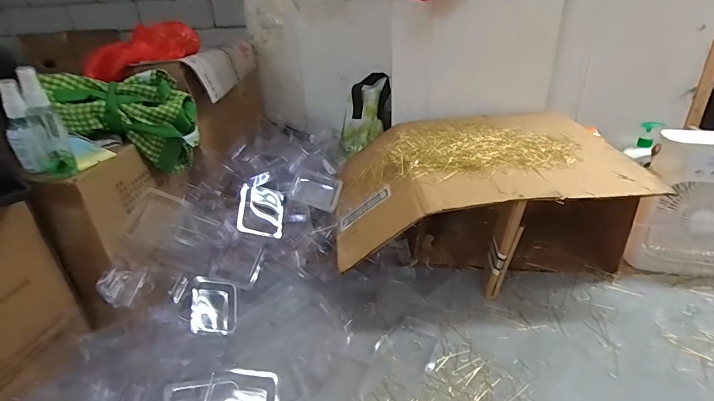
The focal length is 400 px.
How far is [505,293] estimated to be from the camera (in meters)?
0.693

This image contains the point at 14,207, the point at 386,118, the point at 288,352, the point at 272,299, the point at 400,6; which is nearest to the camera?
the point at 14,207

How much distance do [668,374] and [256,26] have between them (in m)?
1.051

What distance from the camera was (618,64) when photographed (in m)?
0.956

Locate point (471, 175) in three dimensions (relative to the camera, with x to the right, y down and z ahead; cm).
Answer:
(18.7, -4.0, 64.8)

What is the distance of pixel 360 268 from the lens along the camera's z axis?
0.741 m

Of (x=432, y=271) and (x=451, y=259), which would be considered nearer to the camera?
(x=432, y=271)

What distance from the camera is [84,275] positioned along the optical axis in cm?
58.7

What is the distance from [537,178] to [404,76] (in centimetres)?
39.3

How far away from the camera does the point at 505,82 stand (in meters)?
0.883

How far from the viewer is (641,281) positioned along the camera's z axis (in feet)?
2.333

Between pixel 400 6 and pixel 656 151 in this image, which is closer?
pixel 656 151

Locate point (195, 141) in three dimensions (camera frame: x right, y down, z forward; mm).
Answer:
(-286, -106, 701)

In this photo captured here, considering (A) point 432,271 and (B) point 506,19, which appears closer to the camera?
(A) point 432,271

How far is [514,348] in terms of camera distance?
58.9cm

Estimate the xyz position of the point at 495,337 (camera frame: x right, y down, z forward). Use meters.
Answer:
(0.213, 0.211, 0.608)

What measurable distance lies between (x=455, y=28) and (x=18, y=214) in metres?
0.817

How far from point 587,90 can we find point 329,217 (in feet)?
2.387

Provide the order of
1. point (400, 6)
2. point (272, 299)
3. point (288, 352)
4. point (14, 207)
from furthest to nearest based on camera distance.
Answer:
1. point (400, 6)
2. point (272, 299)
3. point (288, 352)
4. point (14, 207)

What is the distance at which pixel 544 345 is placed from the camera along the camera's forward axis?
1.934 ft

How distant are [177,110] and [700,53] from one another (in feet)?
3.776

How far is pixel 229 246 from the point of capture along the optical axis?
27.93 inches

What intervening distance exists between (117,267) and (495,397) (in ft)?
1.878
